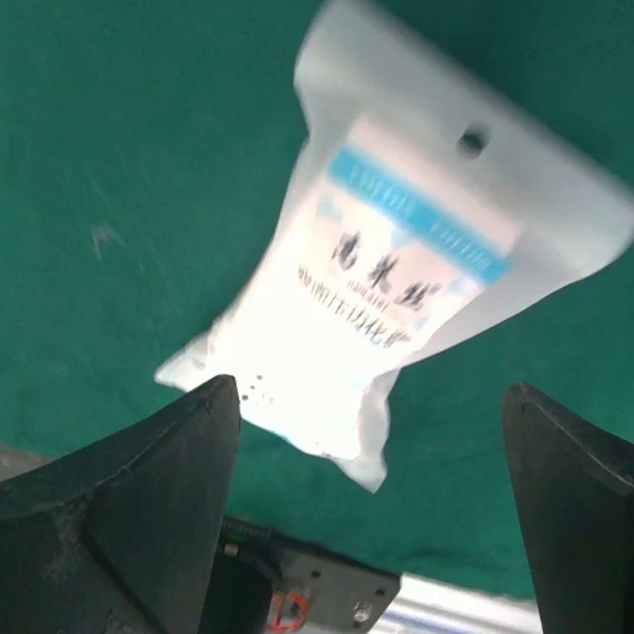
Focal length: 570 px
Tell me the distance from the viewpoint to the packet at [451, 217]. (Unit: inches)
~6.6 inches.
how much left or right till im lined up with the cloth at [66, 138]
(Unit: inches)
Left: 4.2 inches.
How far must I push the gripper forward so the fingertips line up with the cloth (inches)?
~3.8 inches.
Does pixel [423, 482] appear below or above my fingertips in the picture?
Below.
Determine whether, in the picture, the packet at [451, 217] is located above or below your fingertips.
Above.
